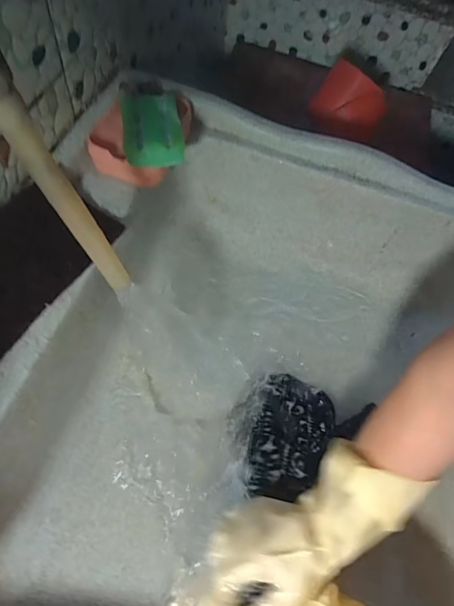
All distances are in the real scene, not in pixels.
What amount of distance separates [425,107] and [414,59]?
9.7 centimetres

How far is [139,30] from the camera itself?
0.514 metres

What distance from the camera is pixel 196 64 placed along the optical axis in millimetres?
685

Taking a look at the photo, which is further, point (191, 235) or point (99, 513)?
point (191, 235)

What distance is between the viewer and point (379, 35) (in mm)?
775

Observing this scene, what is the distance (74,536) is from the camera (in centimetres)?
41.6

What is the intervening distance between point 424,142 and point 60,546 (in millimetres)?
975

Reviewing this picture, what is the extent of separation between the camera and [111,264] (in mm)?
311

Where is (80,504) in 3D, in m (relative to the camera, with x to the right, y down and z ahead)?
(-0.165, 0.227, 0.434)

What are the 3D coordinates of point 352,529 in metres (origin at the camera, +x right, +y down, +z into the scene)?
(0.121, 0.219, 0.370)

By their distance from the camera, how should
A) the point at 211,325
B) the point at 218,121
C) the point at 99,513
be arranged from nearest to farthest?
the point at 99,513, the point at 218,121, the point at 211,325

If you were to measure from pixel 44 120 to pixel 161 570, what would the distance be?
1.601 feet

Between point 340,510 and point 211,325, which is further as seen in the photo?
point 211,325

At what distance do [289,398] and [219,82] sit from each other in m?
0.579

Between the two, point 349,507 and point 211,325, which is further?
point 211,325

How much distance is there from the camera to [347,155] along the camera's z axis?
47.2 centimetres

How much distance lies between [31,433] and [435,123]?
0.965 m

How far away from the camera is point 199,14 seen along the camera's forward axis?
0.691 metres

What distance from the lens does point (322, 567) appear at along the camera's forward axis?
0.369 m

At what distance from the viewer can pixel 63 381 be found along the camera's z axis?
1.317 ft

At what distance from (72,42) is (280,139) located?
0.248m

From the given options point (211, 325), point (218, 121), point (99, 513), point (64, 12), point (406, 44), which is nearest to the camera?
point (64, 12)

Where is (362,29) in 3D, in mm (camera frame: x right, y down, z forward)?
(273, -553, 774)
